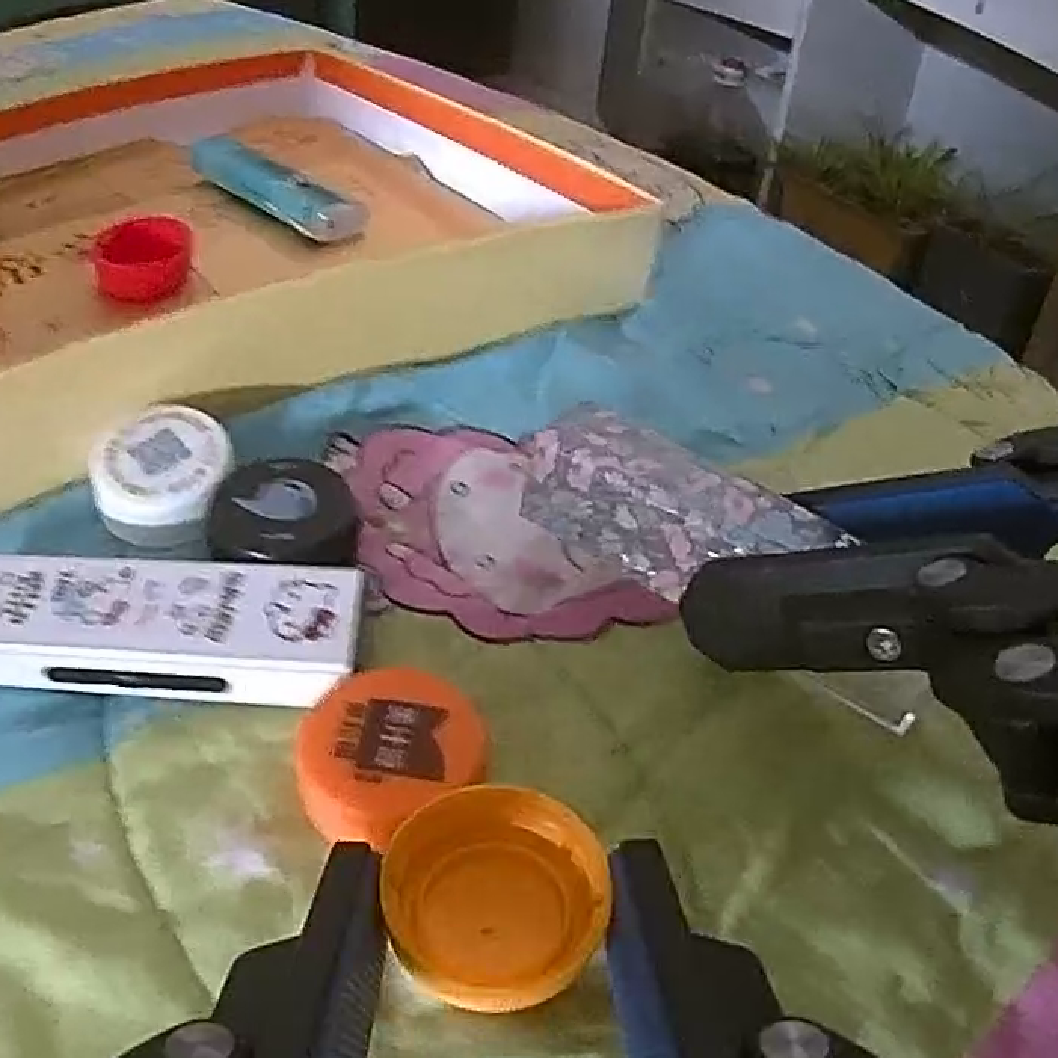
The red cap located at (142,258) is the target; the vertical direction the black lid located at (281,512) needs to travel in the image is up.
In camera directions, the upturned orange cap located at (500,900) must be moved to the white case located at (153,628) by 0.059 meters left, 0.037 meters up and 0.030 meters forward.
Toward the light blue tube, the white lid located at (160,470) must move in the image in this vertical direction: up.
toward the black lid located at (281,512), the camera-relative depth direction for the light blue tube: closer
